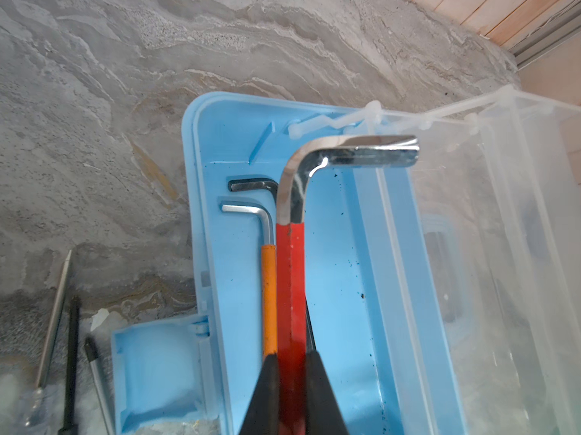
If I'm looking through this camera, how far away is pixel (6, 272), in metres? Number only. 0.147
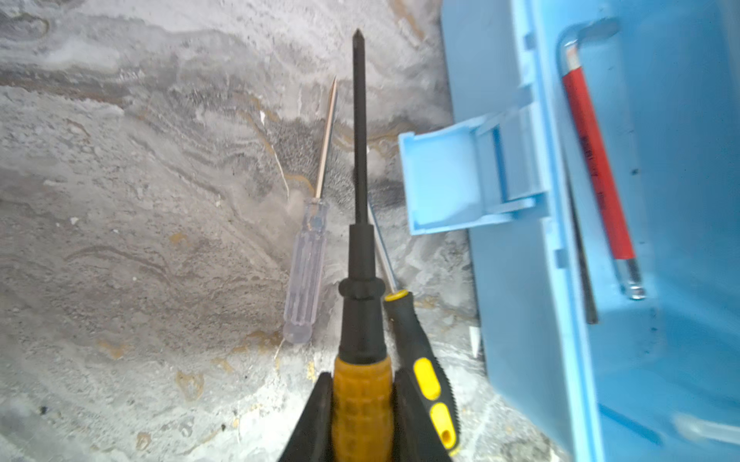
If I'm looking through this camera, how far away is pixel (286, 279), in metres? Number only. 0.151
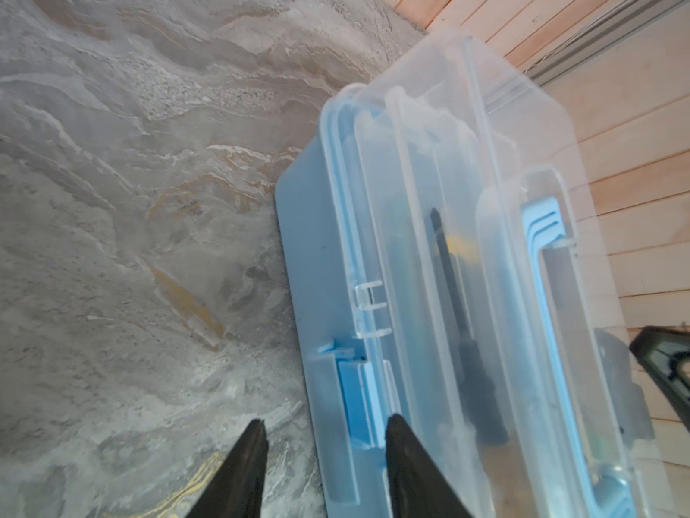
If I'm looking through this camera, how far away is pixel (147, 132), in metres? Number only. 0.151
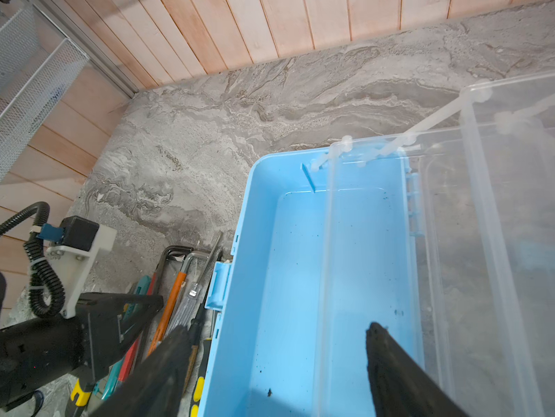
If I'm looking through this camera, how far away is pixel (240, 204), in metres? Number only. 0.343
